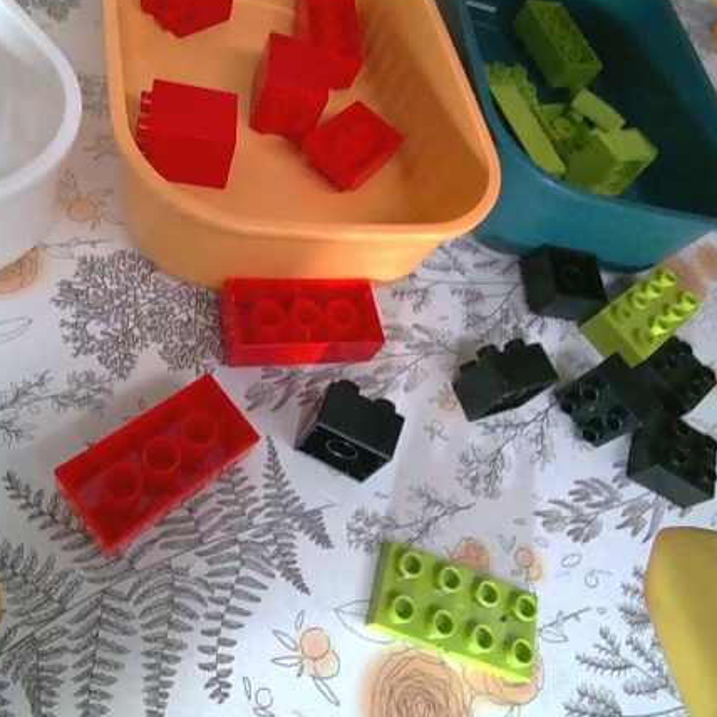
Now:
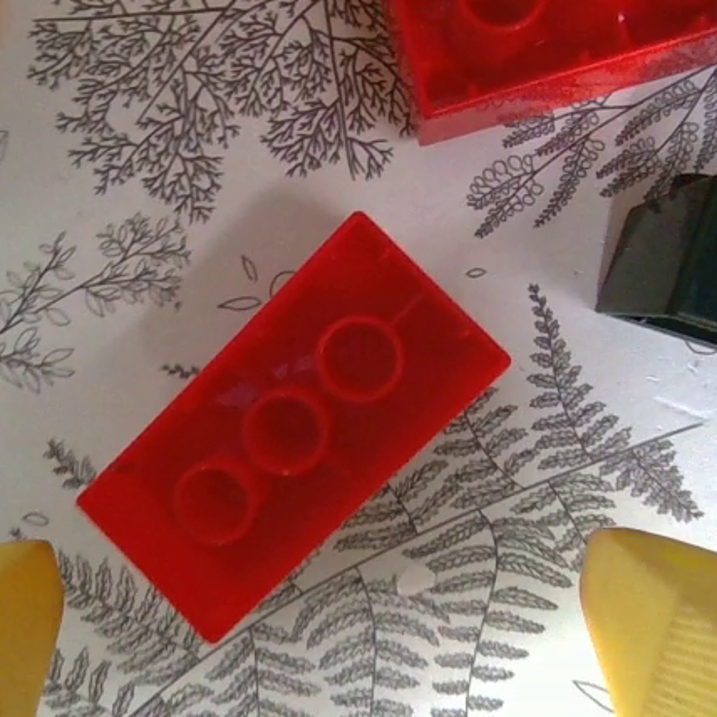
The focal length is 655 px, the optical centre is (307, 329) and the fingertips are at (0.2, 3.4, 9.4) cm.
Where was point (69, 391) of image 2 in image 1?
[28, 447]
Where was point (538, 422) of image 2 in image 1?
[265, 495]
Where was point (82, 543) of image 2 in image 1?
[11, 532]
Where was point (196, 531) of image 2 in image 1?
[111, 494]
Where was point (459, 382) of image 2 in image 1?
[239, 444]
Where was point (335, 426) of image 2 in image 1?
[183, 457]
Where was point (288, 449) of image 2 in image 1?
[162, 463]
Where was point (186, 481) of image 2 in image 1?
[111, 470]
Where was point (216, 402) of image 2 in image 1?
[131, 438]
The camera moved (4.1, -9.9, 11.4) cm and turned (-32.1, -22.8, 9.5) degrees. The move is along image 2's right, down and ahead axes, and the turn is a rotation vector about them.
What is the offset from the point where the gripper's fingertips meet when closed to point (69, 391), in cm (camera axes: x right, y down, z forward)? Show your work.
Same point in image 1: (28, 447)
Lens distortion: small
Corrected for the turn = (28, 447) rotated by (32.1, 22.8, -9.5) degrees = (294, 91)
Parallax in y = 91 - 391 = -300 px
Pixels from centre = 91 - 329 = -238 px
Depth = (focal length * move down - pixels from centre * move ahead) / parallax = (655 * (-9.9) - (-238) * 11.4) / (-300) = (-6484.5 - (-2713.2)) / (-300) = -3771.3 / (-300) = 12.6 cm
Right of the camera = (x - centre x) * depth / focal length = (69 - 307) * 12.6 / 655 = -4.6 cm
Down from the camera = (y - centre y) * depth / focal length = (391 - 329) * 12.6 / 655 = 1.2 cm
From the fingertips = (right, down, depth) - fingertips = (-4.6, 1.2, 12.6) - (0.2, 3.4, 9.4) = (-4.8, -2.2, 3.2) cm
Would the fingertips close on that exact spot? no
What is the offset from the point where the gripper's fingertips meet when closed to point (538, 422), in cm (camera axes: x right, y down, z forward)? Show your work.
Same point in image 1: (265, 495)
Lens distortion: small
Corrected for the turn = (265, 495) rotated by (32.1, 22.8, -9.5) degrees = (540, 94)
Parallax in y = 94 - 422 = -328 px
Pixels from centre = 94 - 329 = -235 px
Depth = (focal length * move down - pixels from centre * move ahead) / parallax = (655 * (-9.9) - (-235) * 11.4) / (-328) = (-6484.5 - (-2679)) / (-328) = -3805.5 / (-328) = 11.6 cm
Right of the camera = (x - centre x) * depth / focal length = (538 - 307) * 11.6 / 655 = 4.1 cm
Down from the camera = (y - centre y) * depth / focal length = (422 - 329) * 11.6 / 655 = 1.6 cm
From the fingertips = (right, down, depth) - fingertips = (4.1, 1.6, 11.6) - (0.2, 3.4, 9.4) = (3.9, -1.8, 2.2) cm
Would the fingertips close on that exact spot? no
